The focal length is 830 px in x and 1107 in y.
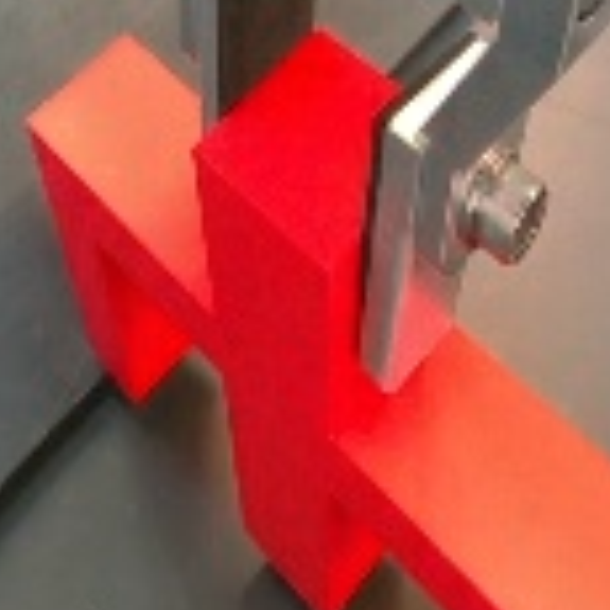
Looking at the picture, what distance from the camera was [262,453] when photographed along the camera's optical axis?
0.624 feet

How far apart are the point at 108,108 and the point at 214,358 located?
0.181 feet

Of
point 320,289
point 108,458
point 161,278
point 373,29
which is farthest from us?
point 373,29

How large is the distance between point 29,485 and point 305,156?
132 millimetres

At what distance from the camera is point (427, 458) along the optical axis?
0.515ft

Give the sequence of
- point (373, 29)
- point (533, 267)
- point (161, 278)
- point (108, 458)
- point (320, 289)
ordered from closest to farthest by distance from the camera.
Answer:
point (320, 289), point (161, 278), point (108, 458), point (533, 267), point (373, 29)

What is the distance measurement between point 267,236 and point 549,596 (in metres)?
0.067

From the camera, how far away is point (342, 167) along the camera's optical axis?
0.144 m

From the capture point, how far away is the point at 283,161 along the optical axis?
145 mm

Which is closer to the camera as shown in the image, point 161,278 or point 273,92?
point 273,92

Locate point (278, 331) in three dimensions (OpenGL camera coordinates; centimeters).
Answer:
(-0.5, -0.4, -15.5)

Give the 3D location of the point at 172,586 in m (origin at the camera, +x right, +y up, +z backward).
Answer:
(-0.035, -0.056, -0.216)

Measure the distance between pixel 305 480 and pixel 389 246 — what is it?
6.3cm

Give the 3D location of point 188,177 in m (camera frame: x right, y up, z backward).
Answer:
(-0.027, 0.022, -0.193)

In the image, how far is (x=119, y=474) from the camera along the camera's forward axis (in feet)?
0.770

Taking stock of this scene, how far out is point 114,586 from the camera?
217 millimetres

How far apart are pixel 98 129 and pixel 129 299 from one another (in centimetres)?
3.9

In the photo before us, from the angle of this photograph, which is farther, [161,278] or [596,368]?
[596,368]

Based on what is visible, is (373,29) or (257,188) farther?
(373,29)

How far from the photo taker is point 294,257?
0.138m

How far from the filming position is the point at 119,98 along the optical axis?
205 mm

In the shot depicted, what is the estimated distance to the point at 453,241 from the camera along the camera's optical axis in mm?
128

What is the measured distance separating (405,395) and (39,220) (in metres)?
0.123
